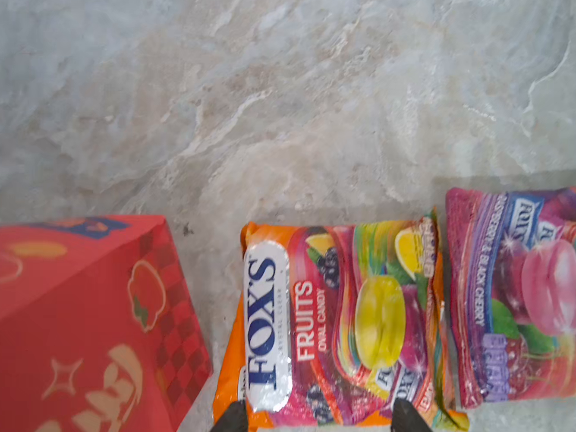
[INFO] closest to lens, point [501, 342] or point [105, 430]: Point [105, 430]
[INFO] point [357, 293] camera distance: 7 inches
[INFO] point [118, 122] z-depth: 11 inches
